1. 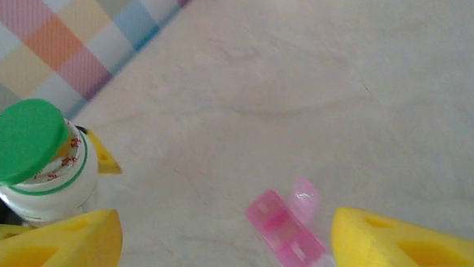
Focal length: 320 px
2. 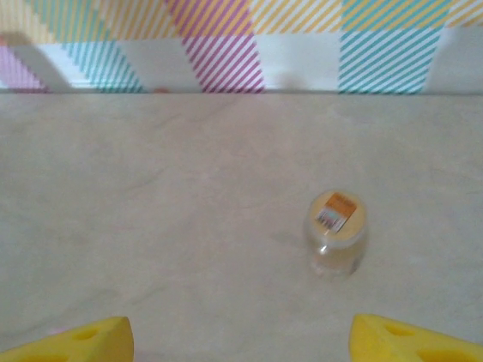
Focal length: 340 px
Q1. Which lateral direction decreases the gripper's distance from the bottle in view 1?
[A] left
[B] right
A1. A

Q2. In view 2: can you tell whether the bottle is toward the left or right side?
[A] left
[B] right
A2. B

